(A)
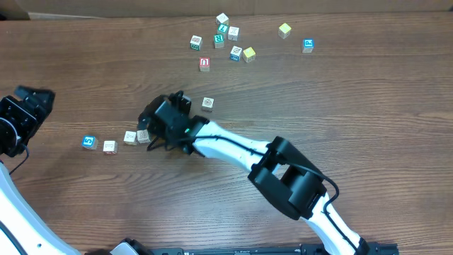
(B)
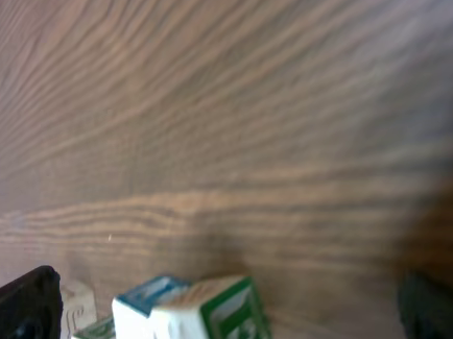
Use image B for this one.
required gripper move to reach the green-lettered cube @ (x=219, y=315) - Left 0.7 cm, down 3.0 cm, forward 1.6 cm.
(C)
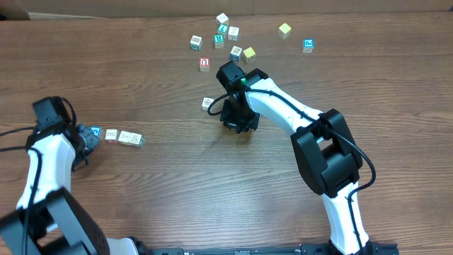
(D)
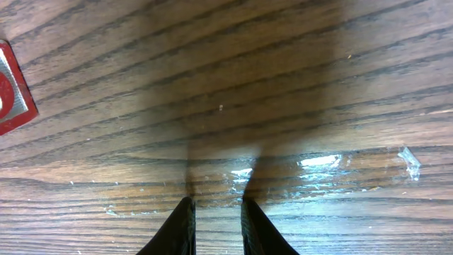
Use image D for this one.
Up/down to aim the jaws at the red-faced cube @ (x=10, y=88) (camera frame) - Up.
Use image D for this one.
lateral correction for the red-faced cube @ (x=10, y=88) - Left.
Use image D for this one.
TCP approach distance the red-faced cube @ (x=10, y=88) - 0.8 cm.
